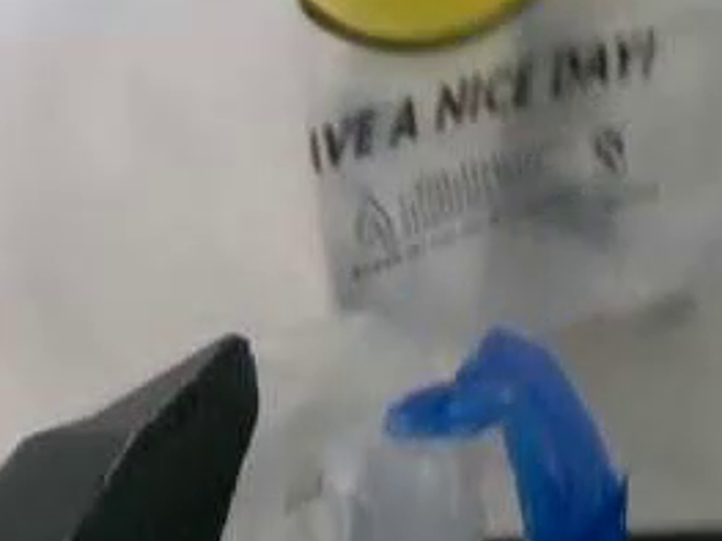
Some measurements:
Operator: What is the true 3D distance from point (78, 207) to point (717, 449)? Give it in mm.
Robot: approx. 455 millimeters
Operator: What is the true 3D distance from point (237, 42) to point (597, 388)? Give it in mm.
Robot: approx. 272 millimeters
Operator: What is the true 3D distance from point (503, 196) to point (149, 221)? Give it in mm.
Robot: approx. 289 millimeters
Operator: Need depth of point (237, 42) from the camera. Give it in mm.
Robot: approx. 570 millimeters
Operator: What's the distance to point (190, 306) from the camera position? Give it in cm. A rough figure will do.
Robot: approx. 66 centimeters
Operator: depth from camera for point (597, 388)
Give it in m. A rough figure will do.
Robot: approx. 0.55 meters
